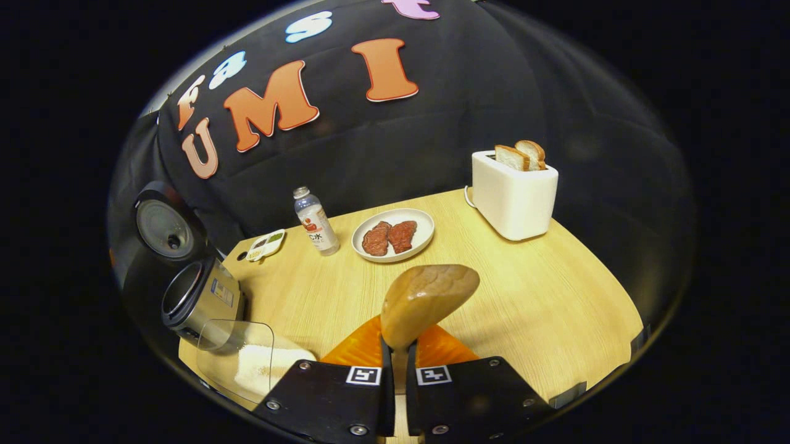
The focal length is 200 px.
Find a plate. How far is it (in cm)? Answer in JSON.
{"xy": [393, 216], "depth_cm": 50.4}
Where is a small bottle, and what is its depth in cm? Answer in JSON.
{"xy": [311, 213], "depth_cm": 39.3}
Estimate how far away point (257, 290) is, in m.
0.373
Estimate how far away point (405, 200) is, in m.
0.636
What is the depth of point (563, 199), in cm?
53.1
